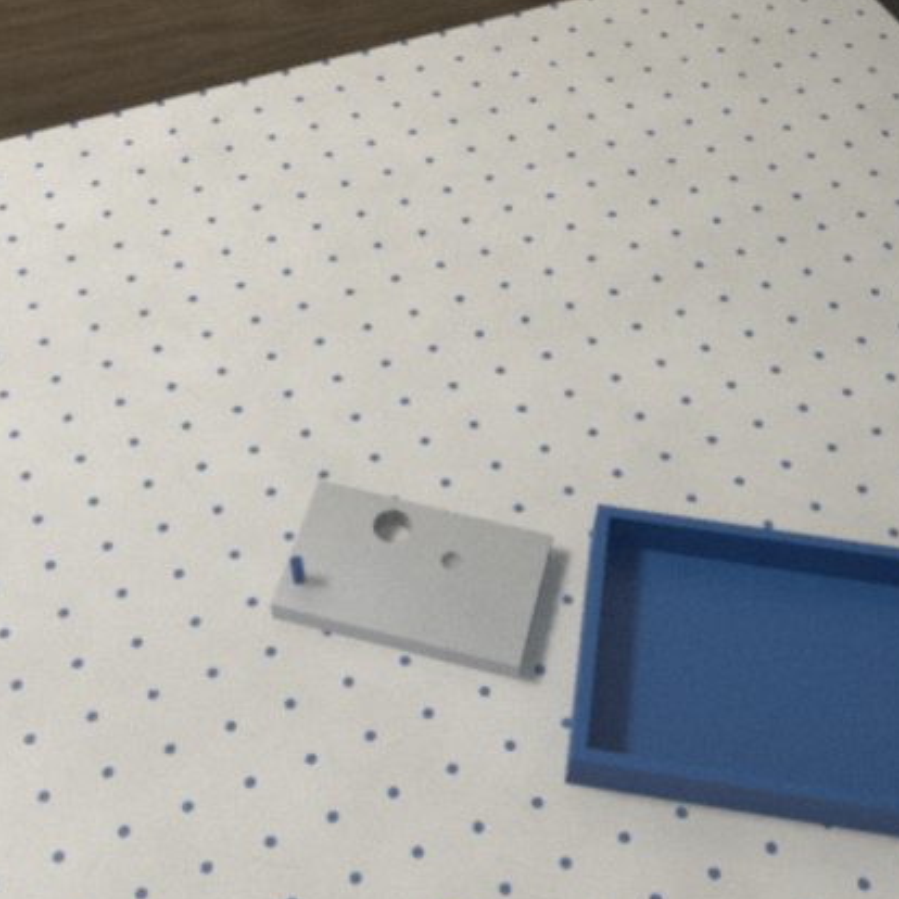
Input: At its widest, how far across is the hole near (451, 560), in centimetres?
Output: 1 cm
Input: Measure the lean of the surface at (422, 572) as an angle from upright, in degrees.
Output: 90°
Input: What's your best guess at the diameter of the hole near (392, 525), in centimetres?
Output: 2 cm
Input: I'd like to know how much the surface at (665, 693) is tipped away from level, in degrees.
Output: 0°
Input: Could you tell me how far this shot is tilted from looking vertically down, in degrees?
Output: 35°
